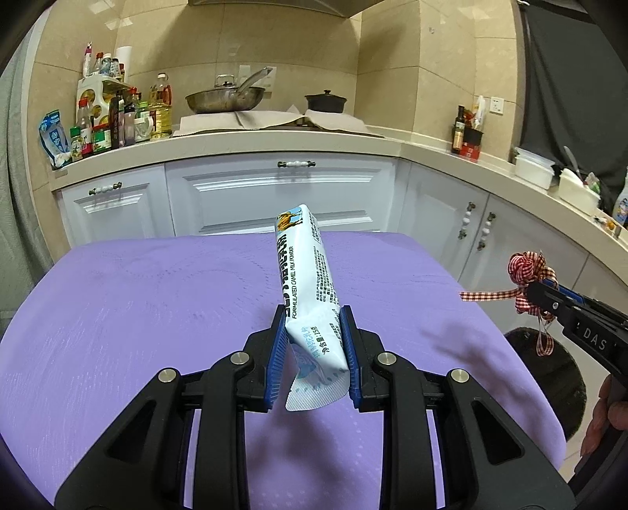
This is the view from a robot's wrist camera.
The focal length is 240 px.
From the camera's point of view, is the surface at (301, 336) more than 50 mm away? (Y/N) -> Y
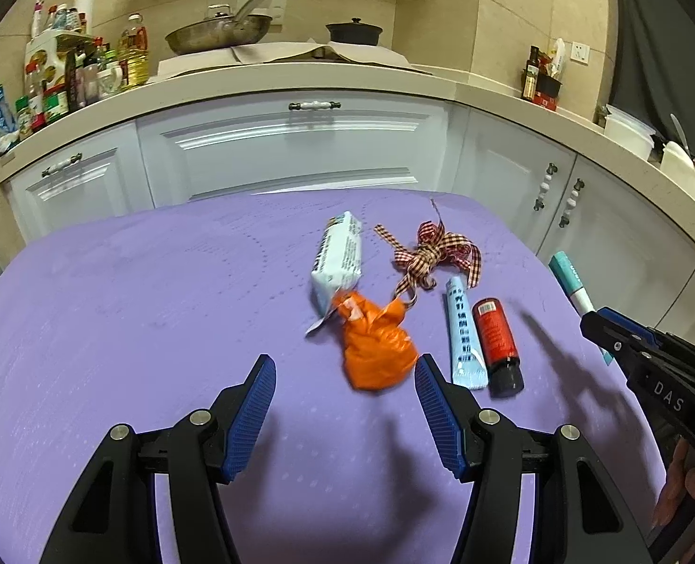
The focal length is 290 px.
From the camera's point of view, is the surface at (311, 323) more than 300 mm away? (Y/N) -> N
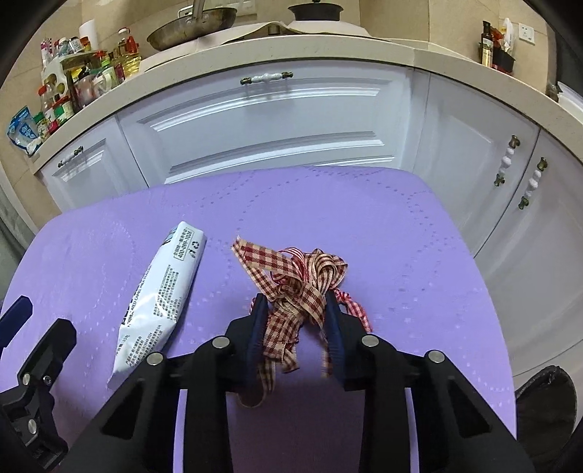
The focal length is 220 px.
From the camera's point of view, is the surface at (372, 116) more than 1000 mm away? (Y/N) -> N
